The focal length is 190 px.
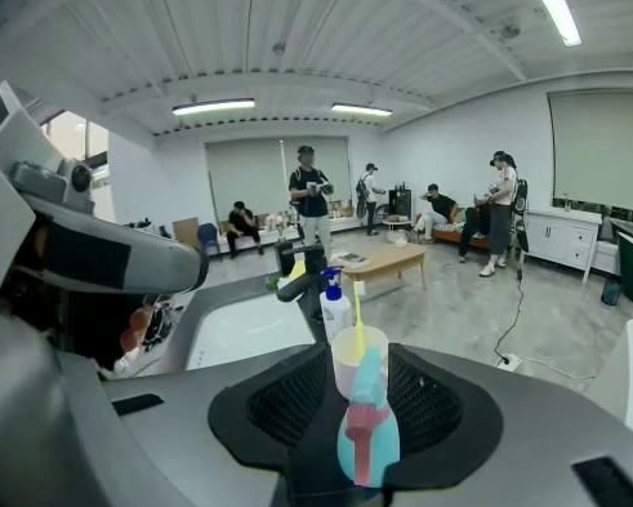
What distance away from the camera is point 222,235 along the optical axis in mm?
4197

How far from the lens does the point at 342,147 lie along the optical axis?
14.947 ft

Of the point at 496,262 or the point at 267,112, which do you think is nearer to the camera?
the point at 496,262

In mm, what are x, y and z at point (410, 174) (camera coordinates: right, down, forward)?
(2172, -1883, 4053)

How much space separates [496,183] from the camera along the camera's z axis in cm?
159.0

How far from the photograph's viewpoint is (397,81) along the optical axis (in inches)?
93.53

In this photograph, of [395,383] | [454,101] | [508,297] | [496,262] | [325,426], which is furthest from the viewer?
[454,101]

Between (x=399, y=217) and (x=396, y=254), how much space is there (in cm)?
211.0

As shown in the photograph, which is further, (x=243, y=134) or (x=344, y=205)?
(x=344, y=205)

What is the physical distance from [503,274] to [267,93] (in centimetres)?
426.8

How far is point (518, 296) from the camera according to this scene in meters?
1.254

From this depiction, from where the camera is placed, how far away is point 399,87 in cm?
253.7

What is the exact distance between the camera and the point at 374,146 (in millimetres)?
4683

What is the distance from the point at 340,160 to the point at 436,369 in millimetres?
5199

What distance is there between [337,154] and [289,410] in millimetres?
5209

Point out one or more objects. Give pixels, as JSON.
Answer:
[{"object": "spray bottle", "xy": [370, 445]}]

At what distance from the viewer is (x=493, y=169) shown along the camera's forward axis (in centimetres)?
222.9

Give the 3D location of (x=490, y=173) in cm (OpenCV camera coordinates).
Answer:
(280.2, -134.8, 228.8)
